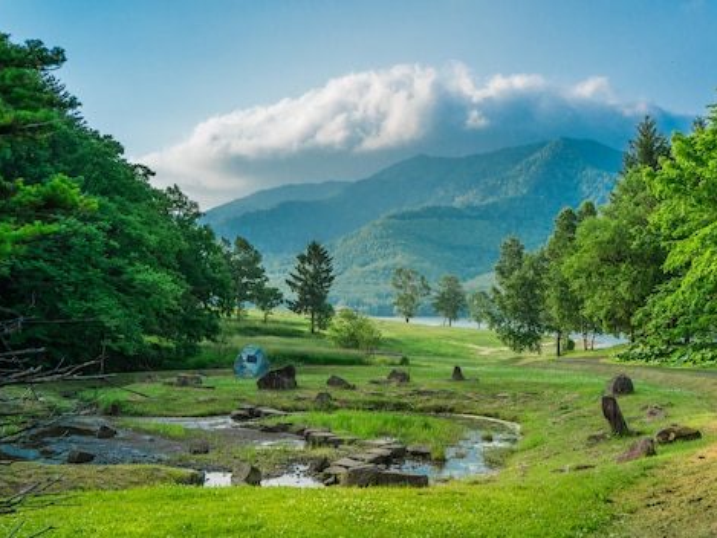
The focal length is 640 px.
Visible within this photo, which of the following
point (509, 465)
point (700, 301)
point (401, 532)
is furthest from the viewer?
point (700, 301)

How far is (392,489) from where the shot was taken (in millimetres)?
18740

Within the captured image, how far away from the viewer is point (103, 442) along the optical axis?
27515mm

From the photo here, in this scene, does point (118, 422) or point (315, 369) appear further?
point (315, 369)

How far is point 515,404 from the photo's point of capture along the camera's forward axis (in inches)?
1639

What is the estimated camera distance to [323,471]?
23.3 metres

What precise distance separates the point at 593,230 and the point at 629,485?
5689 cm

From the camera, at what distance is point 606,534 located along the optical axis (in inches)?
560

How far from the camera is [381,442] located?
95.5ft

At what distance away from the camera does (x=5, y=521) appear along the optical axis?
14.3m

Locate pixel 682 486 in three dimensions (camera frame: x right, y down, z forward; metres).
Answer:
(8.26, 5.57, 17.01)

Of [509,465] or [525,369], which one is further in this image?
[525,369]

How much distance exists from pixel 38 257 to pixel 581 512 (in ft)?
131

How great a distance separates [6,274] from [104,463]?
18.4 meters

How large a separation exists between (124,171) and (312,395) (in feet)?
87.9

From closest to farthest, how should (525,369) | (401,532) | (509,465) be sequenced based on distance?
(401,532)
(509,465)
(525,369)

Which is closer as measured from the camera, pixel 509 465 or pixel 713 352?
pixel 509 465

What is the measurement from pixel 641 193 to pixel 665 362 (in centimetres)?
2378

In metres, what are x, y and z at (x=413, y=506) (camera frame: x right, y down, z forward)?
(1.33, 5.84, 15.91)

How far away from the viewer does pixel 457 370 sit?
178 ft

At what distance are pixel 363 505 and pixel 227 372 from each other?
45710 mm

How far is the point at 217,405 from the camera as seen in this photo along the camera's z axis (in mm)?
39398

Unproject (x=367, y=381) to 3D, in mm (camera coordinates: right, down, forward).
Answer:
(703, 9180, 52683)
